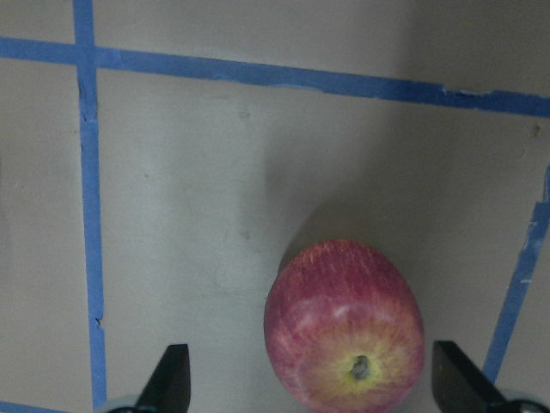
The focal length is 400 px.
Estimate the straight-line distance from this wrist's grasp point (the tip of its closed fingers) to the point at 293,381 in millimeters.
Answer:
21

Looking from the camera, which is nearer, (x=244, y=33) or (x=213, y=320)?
(x=244, y=33)

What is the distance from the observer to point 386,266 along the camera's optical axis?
7.47 inches

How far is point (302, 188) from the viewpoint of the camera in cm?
21.0

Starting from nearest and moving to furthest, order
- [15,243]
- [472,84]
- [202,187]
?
1. [472,84]
2. [202,187]
3. [15,243]

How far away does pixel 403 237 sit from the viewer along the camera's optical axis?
21.4cm

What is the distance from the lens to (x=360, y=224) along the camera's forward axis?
0.214 meters

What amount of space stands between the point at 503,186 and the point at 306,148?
0.101 metres

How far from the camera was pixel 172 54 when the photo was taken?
19.4cm

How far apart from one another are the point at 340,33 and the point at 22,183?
0.615ft

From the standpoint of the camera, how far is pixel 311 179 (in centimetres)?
20.8

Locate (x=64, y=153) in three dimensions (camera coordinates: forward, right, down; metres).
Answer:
(0.214, -0.115, -0.029)

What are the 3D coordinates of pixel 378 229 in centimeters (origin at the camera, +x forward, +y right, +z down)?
(21.4, 5.4, 1.1)

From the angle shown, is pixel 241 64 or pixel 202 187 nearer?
pixel 241 64

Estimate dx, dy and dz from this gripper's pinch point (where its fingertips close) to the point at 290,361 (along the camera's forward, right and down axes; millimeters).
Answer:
(9, -7, 8)

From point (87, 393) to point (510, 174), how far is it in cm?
28.9

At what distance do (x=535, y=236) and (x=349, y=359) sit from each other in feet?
0.405

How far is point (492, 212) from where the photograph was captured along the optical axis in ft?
0.676

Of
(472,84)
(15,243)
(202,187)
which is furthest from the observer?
(15,243)

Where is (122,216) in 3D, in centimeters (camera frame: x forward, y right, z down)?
(22.3, -8.7, 0.5)

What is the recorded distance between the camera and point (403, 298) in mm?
173

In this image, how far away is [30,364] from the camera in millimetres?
262

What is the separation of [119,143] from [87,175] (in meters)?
0.027

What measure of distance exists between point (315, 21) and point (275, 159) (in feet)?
0.222

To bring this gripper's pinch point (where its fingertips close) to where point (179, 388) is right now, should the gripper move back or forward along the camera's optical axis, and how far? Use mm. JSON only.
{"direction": "back", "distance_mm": 28}

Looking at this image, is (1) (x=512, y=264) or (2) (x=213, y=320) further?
(2) (x=213, y=320)

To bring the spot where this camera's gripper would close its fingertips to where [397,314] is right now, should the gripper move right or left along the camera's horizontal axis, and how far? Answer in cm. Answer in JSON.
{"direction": "right", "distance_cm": 3.7}
